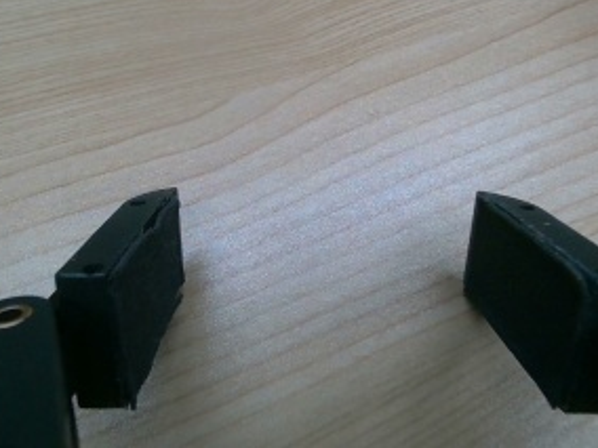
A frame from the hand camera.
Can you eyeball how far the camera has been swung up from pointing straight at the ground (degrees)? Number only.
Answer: 26
